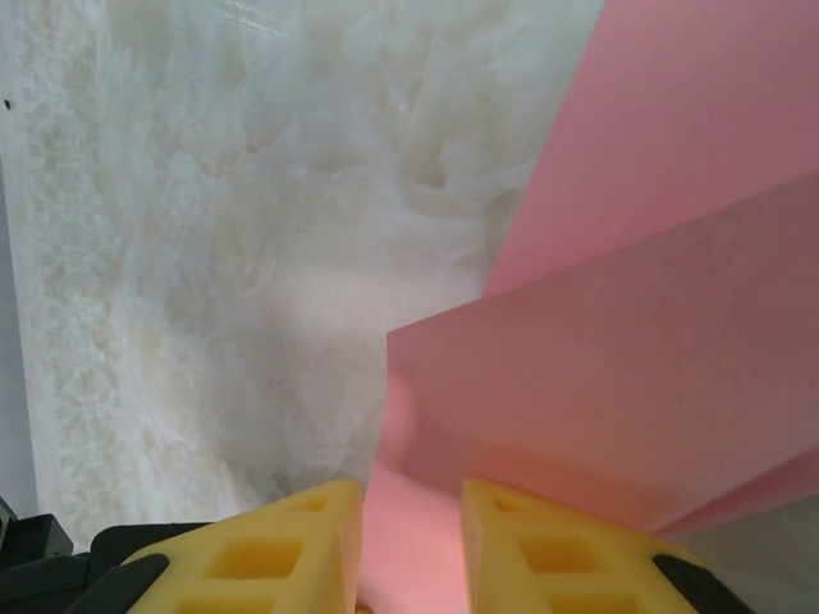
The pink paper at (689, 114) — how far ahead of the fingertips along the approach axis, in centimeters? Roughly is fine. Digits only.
1
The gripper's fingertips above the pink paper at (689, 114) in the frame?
no
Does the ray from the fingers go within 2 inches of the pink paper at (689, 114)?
no
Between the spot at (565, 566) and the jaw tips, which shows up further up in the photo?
the jaw tips
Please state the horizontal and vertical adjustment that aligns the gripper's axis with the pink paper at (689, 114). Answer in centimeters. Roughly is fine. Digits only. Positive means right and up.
[4, 7]
